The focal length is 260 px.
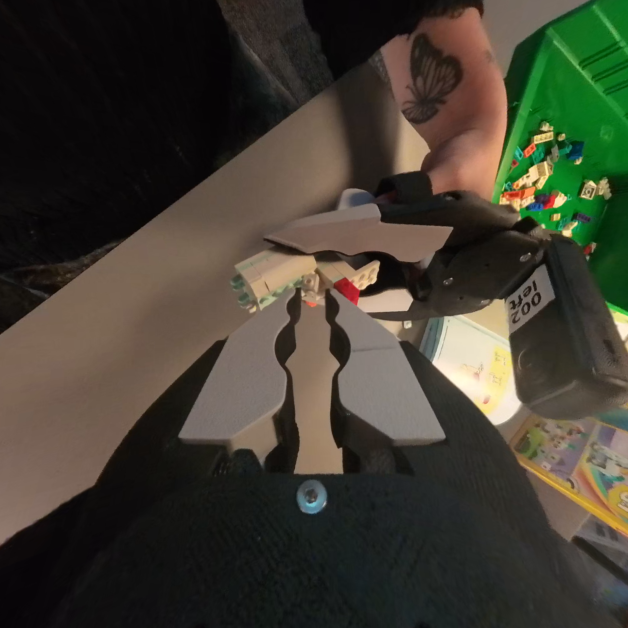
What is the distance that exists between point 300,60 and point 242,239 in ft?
3.38

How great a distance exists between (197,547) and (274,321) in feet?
0.24

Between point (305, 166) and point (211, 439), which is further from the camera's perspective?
point (305, 166)

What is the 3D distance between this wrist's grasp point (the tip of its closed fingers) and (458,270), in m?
0.09

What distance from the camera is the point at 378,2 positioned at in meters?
0.17

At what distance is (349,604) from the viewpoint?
3.8 centimetres

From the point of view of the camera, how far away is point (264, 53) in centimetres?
84.3

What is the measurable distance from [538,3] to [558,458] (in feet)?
1.76

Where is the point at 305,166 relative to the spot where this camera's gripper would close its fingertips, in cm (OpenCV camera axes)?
(-0.6, -11.2, 7.1)

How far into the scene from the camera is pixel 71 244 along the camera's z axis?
26.0 centimetres

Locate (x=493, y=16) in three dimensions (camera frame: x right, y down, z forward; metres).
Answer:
(0.176, -0.291, 0.258)

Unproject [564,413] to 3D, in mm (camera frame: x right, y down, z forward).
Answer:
(117, 46, 123)

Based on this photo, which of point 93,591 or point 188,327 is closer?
point 93,591

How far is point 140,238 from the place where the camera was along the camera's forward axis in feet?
0.63

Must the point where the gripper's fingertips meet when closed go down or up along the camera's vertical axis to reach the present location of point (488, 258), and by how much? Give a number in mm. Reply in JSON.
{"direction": "up", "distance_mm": 18}

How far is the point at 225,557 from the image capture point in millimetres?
43

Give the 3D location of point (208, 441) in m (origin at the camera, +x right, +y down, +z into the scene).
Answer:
(-0.026, 0.031, 0.064)

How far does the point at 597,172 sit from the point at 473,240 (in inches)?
15.32

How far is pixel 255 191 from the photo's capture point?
0.702ft

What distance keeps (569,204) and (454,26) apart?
0.31 meters

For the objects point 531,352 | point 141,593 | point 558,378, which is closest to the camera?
point 141,593

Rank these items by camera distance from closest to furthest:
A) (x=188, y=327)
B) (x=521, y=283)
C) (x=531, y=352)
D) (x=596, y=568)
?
(x=531, y=352) → (x=521, y=283) → (x=188, y=327) → (x=596, y=568)

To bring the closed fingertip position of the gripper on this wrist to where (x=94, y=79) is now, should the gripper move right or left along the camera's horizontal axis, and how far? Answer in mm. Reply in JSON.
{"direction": "left", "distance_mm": 123}

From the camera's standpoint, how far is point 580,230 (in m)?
0.36

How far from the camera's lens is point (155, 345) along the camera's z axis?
211 mm

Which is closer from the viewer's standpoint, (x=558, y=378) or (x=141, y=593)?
(x=141, y=593)

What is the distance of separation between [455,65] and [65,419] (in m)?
0.37
